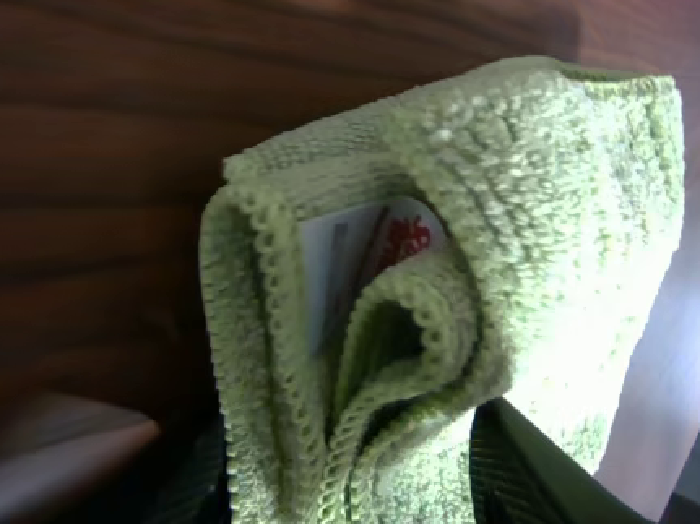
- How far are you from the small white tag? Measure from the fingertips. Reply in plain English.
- My estimate: 0.036 m.
